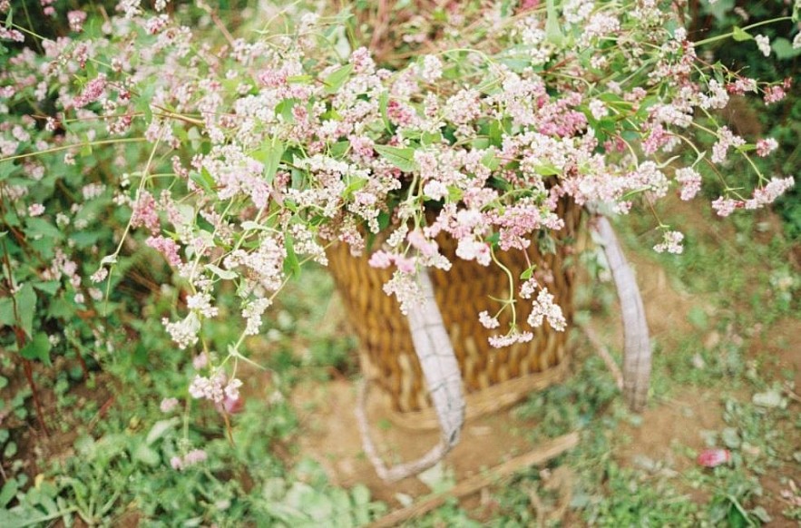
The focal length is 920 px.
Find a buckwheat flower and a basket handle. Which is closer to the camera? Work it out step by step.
Buckwheat flower: pixel (769, 192), depth ≈ 92.5 cm
Basket handle: pixel (435, 383), depth ≈ 106.6 cm
Comparison: 92.5 < 106.6
Closer to the camera: buckwheat flower
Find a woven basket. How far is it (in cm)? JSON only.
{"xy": [461, 326], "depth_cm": 129.5}
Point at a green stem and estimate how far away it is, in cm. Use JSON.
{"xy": [744, 29], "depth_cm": 101.2}
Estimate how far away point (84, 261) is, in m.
1.389
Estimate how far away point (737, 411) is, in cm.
145.3
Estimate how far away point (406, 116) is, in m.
0.938
